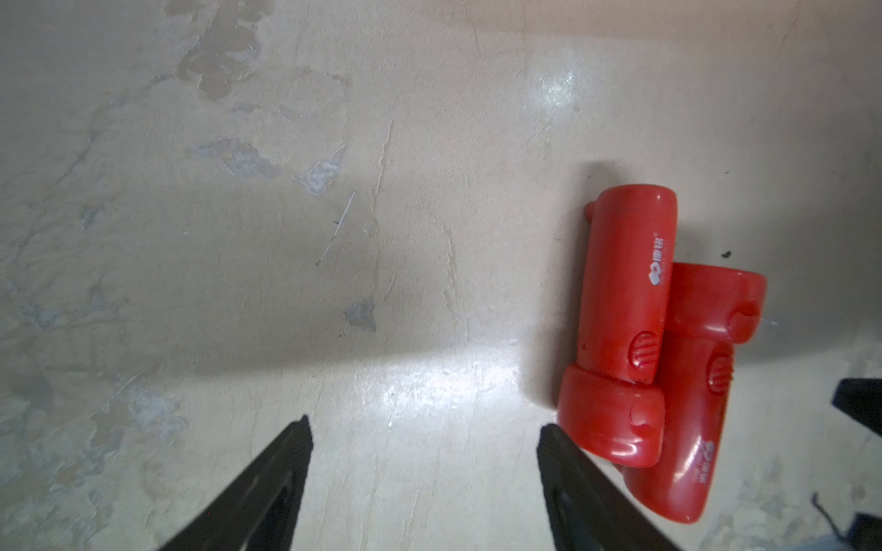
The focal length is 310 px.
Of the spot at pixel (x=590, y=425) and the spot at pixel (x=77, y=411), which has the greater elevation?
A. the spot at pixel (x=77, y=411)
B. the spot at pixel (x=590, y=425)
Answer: B. the spot at pixel (x=590, y=425)
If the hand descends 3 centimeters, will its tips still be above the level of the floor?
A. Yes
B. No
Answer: A. Yes
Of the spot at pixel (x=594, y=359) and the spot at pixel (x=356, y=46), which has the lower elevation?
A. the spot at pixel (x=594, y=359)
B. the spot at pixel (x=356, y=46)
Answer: B. the spot at pixel (x=356, y=46)
